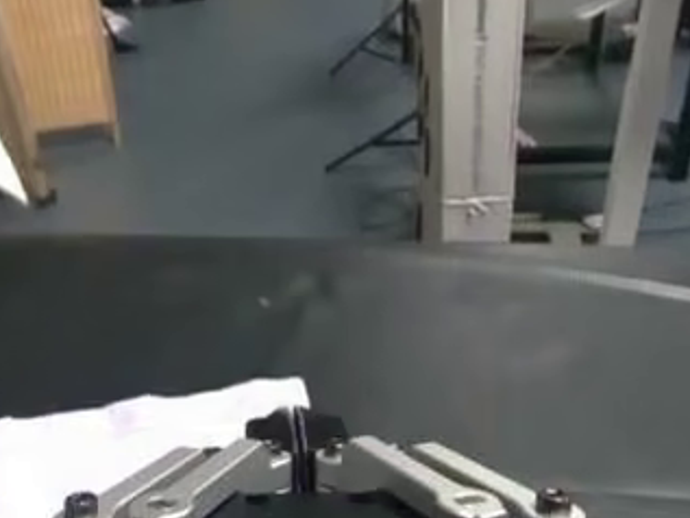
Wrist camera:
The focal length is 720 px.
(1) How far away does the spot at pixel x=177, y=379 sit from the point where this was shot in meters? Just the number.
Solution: 0.4
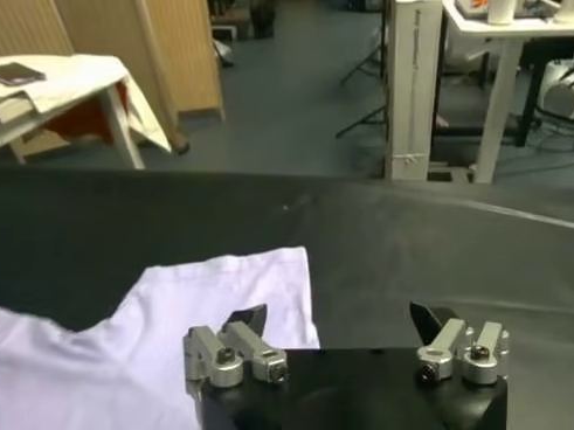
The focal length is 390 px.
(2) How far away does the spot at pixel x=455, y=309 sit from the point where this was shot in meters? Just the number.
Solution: 0.3
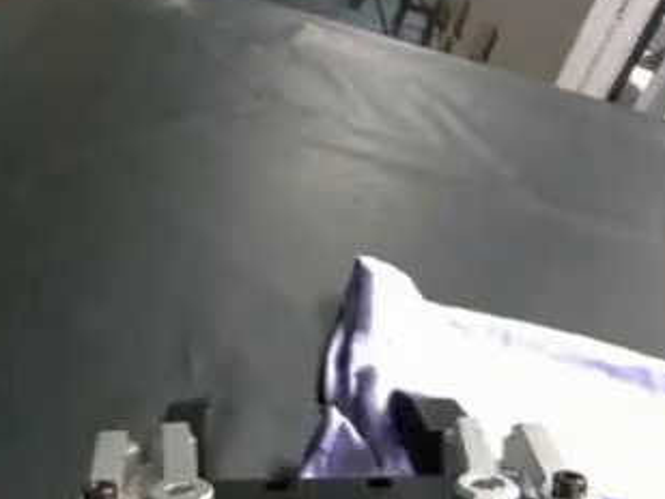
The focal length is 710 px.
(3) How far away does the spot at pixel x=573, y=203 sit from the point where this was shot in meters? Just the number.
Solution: 0.4
